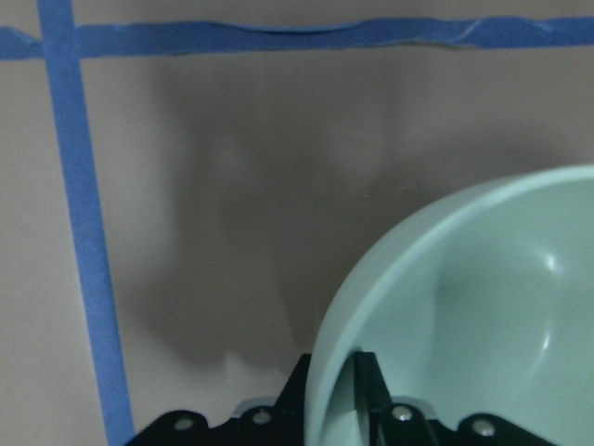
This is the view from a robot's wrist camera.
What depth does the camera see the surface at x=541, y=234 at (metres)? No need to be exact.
0.14 metres
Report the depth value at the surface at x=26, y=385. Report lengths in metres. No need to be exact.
0.15 metres
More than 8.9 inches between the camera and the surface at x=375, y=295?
nope
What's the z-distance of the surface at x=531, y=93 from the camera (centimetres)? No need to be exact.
16 centimetres
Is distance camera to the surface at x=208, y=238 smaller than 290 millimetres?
yep
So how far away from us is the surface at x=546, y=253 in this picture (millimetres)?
149 millimetres
